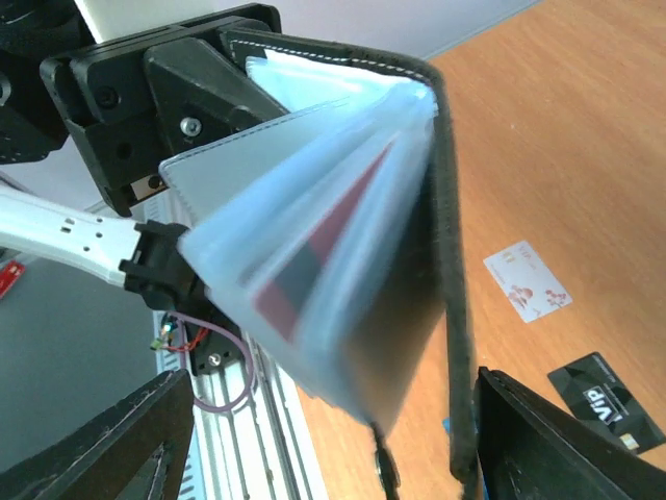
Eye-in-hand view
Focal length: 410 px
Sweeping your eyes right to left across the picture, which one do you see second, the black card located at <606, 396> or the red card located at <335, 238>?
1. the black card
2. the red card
2
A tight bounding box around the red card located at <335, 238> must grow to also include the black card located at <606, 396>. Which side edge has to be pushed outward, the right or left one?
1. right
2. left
1
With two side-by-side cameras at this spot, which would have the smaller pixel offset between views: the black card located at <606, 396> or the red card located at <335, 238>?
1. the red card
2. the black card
2
